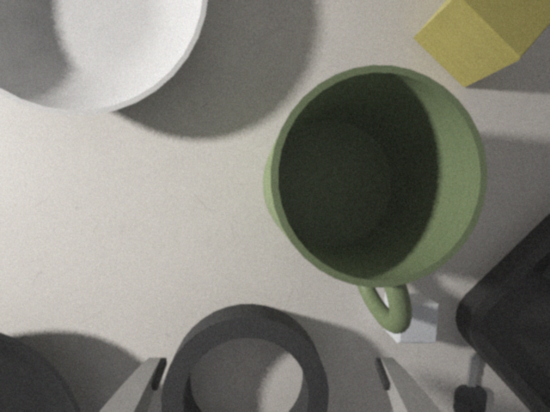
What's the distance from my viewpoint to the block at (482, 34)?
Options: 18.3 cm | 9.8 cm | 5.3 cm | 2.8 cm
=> 18.3 cm
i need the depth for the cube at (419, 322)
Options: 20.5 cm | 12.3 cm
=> 20.5 cm
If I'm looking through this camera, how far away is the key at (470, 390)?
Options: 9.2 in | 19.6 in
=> 9.2 in
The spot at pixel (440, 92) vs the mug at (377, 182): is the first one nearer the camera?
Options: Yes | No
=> Yes
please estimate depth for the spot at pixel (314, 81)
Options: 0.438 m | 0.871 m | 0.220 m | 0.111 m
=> 0.220 m
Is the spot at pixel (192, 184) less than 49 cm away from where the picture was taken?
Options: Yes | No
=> Yes
